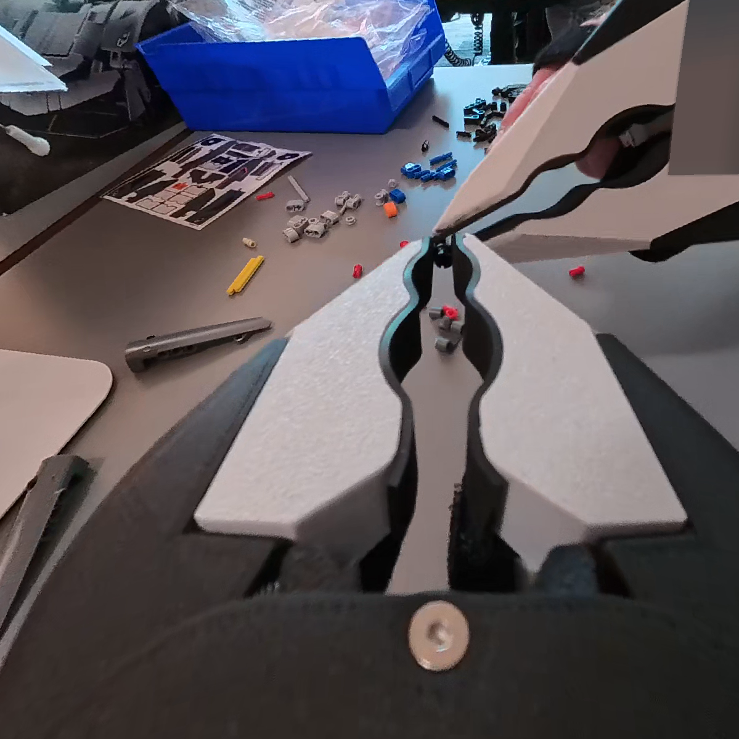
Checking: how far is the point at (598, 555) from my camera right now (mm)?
61
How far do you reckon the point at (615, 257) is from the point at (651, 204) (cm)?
20.5
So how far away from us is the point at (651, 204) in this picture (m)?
0.134
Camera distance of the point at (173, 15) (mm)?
587
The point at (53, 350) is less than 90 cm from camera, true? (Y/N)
Y
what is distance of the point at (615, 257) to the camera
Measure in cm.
31.7
